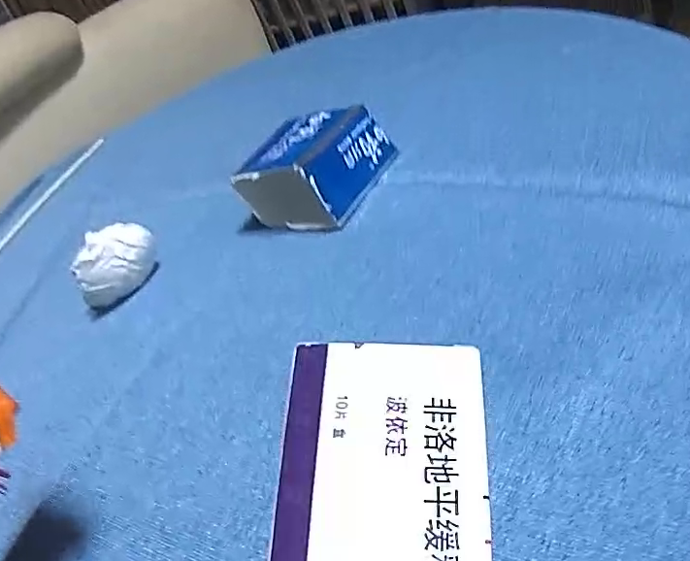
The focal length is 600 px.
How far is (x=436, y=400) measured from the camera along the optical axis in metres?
0.128

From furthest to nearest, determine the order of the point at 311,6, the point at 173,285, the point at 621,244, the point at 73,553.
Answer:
the point at 311,6, the point at 173,285, the point at 621,244, the point at 73,553

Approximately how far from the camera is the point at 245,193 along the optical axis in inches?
13.89

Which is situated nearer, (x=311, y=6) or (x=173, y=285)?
(x=173, y=285)

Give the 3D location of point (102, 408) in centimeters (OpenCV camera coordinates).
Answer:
(-12.5, 6.0, 28.6)

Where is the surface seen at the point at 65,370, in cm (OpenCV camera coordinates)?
(-16.9, 4.6, 33.3)

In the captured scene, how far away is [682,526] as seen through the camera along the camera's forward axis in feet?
0.459

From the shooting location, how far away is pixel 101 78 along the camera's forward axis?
849 millimetres

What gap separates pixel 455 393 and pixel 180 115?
67.8 cm

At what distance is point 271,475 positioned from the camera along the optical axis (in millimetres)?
209

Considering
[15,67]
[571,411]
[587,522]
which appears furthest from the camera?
[15,67]

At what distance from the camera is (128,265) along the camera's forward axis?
1.174ft

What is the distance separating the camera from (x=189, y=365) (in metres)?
0.283

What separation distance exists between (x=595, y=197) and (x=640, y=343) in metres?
0.106

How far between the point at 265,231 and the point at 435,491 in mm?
269

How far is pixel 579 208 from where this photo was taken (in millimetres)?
275

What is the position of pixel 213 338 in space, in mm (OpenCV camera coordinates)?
(-65, 27, 293)

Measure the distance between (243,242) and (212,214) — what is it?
0.068m

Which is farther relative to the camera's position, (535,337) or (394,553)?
(535,337)

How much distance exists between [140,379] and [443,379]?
20.4 centimetres

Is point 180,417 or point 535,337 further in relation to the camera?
point 180,417

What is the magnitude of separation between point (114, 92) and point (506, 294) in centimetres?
82.0

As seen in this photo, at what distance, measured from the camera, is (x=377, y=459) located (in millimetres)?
119
